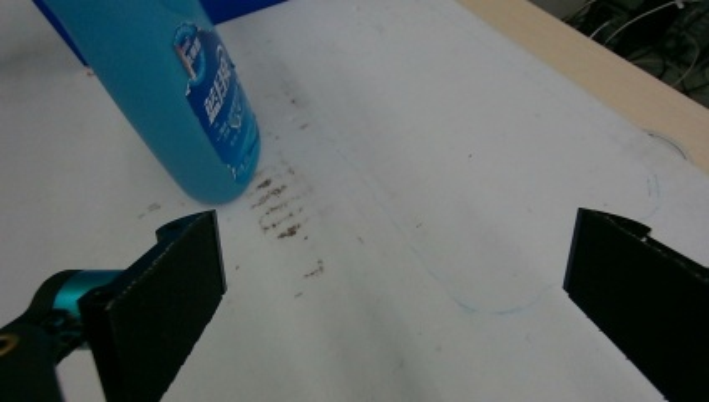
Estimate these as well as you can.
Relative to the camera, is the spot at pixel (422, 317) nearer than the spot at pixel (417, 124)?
yes
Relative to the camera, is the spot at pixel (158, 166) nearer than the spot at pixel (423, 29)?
yes
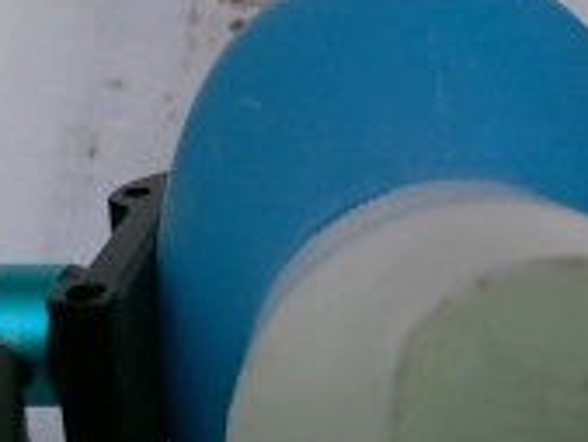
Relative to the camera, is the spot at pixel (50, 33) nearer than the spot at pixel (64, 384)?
no
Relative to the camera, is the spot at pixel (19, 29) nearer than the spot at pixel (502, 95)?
no
